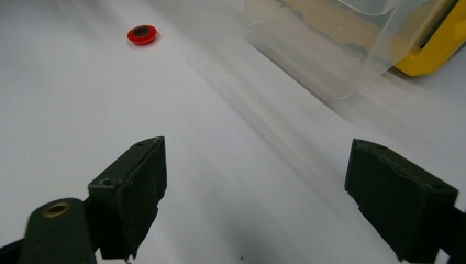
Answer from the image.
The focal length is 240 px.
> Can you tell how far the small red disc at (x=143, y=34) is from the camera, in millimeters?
Approximately 242 millimeters
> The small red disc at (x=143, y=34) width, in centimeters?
Approximately 2.8 centimeters
